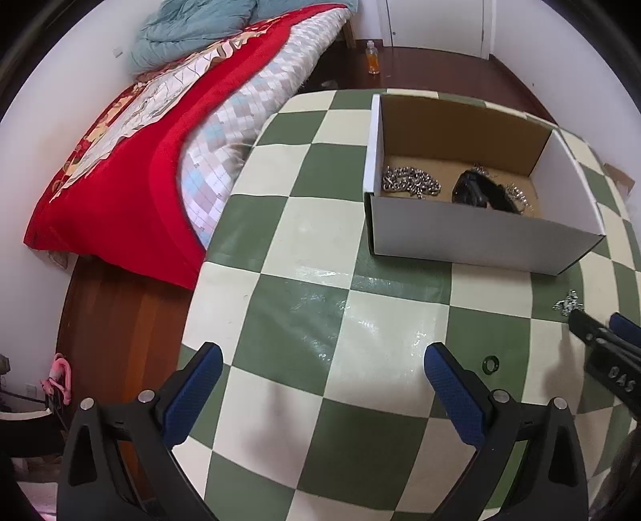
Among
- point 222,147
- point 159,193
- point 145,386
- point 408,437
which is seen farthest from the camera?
point 145,386

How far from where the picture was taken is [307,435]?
0.144 m

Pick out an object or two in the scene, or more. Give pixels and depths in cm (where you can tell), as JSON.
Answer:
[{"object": "red bed", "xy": [140, 132], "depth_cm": 28.7}, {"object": "little dark ring", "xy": [490, 364]}, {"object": "silver chain", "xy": [411, 185]}, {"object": "black band", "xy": [479, 192]}]

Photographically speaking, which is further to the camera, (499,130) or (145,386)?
(145,386)

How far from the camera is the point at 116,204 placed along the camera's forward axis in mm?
295

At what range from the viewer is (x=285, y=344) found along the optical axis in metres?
0.173

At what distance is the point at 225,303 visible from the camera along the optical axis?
0.646ft

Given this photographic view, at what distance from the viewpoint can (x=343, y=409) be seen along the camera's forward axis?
0.147 meters

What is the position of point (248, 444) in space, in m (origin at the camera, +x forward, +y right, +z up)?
(0.147, -0.056, -0.131)

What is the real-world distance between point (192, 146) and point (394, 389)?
35.6cm

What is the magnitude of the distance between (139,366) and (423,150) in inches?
40.58

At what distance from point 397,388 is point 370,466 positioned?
6.0 cm

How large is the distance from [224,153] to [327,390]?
0.301 m

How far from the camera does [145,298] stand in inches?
30.93

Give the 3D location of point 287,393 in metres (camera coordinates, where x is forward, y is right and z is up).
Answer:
(0.159, -0.025, -0.087)

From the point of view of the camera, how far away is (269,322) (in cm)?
18.3

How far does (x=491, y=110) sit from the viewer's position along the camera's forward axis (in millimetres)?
139

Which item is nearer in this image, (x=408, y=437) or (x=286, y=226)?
(x=408, y=437)
